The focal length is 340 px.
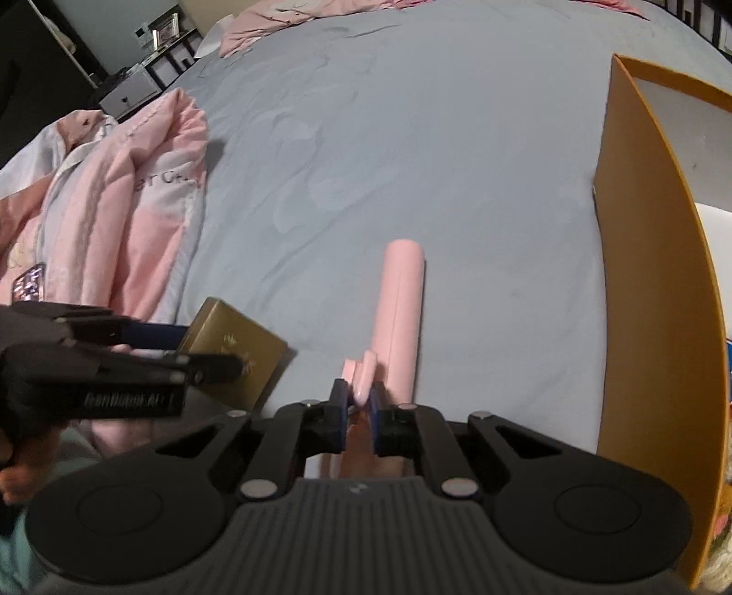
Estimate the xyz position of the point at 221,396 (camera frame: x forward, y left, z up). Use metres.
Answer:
(0.202, 0.091, -0.056)

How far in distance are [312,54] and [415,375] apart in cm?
66.2

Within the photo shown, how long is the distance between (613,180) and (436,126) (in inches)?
8.02

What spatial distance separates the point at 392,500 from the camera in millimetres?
54

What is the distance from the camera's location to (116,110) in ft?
3.577

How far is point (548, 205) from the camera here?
0.746 ft

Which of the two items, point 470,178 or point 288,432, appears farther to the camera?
point 470,178

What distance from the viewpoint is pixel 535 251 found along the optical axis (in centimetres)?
21.6

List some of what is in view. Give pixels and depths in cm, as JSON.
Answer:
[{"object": "pink selfie-stick handle", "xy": [400, 316], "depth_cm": 19.8}, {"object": "orange cardboard box", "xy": [650, 293], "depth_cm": 10.8}]

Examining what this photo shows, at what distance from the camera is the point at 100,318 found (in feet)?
0.563

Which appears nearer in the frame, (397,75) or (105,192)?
(105,192)

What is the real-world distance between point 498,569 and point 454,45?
592 millimetres

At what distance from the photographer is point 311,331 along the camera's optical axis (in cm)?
24.6

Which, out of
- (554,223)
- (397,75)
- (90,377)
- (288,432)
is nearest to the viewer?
(288,432)

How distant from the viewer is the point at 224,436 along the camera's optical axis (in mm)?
73

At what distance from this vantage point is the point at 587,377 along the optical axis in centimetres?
16.8

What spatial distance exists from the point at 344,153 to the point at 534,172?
192mm

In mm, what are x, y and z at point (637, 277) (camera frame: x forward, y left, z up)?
(124, -133, 16)
